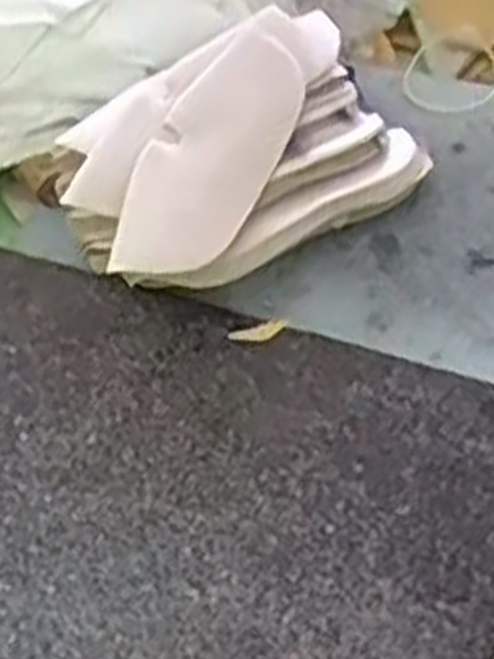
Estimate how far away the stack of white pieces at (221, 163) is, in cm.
54.8
